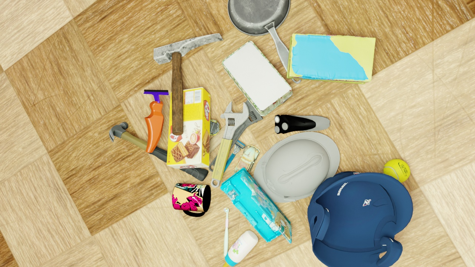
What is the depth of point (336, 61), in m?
0.888
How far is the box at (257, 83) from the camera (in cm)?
97.1
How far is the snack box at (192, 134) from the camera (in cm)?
100.4
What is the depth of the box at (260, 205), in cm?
96.3
